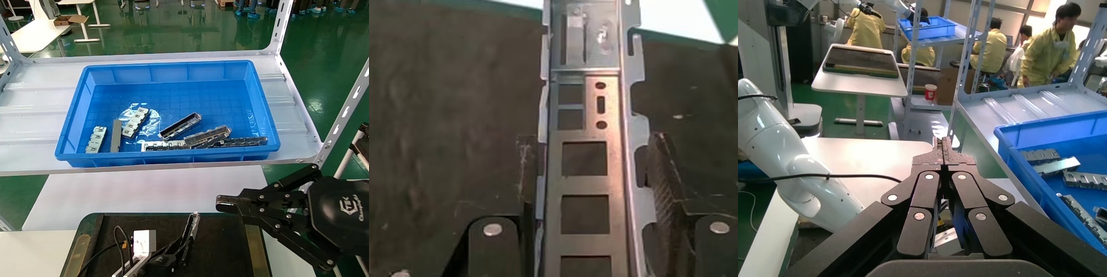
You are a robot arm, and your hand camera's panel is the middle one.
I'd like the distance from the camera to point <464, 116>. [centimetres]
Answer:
23.2 cm
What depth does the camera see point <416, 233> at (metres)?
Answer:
0.197 m
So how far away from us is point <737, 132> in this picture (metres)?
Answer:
0.306 m
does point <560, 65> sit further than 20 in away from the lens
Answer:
no
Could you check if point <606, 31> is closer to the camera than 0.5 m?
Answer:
yes
